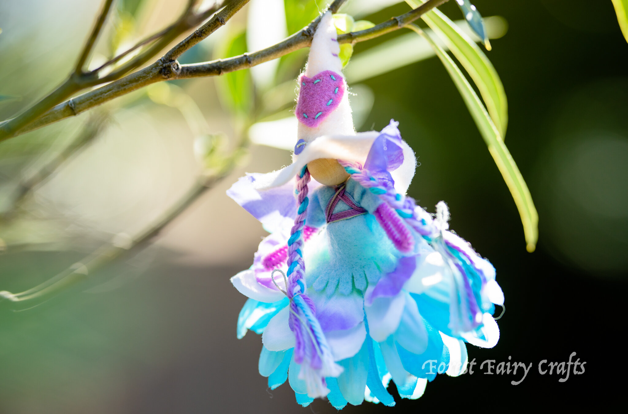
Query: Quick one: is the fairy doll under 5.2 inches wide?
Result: yep
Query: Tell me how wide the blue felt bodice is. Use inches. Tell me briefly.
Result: Roughly 1.0 inches.
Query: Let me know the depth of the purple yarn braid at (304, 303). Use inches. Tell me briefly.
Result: Roughly 6.6 inches.
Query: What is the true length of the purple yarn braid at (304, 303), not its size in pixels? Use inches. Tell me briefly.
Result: Best guess, 2.4 inches.
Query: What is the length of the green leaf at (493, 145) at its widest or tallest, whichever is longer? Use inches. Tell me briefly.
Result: Maybe 3.4 inches.
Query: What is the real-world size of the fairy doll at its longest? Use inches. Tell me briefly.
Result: Roughly 4.7 inches.
